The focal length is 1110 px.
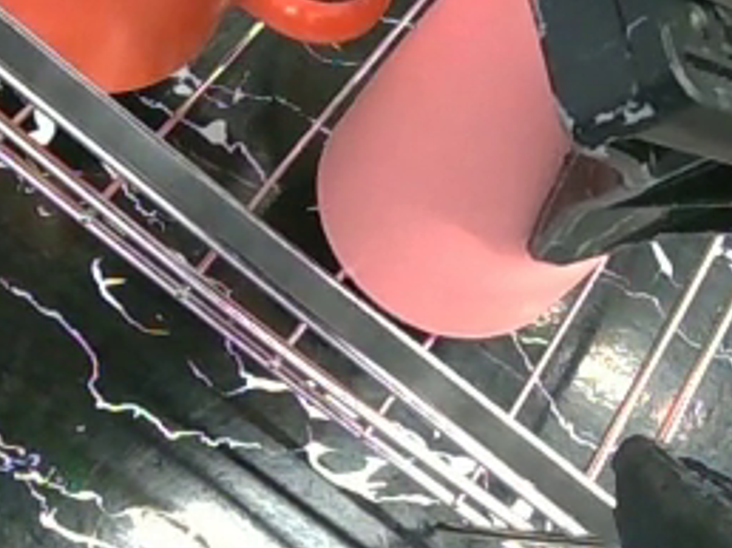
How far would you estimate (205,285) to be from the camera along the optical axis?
11.76 inches

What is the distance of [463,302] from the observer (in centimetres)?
27.1

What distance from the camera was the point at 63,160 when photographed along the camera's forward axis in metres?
0.30

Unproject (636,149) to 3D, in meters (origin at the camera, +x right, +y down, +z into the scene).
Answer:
(0.038, -0.018, 0.160)

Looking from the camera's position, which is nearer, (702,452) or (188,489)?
(188,489)

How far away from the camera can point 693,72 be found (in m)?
0.13

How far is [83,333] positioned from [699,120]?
0.648ft

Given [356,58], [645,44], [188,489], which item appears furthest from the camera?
[356,58]

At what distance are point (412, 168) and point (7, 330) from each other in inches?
4.51

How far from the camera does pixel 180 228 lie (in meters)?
0.31

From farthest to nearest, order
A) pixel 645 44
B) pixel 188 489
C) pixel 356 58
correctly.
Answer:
pixel 356 58, pixel 188 489, pixel 645 44

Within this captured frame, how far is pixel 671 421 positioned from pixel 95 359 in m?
0.18

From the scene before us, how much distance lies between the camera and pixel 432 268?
0.867ft

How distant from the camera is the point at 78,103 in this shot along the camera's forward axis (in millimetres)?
193

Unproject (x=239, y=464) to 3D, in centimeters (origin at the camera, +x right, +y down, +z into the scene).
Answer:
(-3.4, 5.1, 29.5)

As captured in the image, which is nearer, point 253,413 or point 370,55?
point 253,413

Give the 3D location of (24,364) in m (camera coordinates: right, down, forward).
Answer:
(-0.089, 0.024, 0.282)

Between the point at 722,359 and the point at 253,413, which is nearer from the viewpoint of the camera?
the point at 253,413

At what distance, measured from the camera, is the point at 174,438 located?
290 millimetres

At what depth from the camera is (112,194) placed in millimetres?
306

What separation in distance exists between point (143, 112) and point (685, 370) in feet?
0.62

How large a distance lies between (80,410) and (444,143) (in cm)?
11.8

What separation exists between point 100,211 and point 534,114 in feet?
0.42
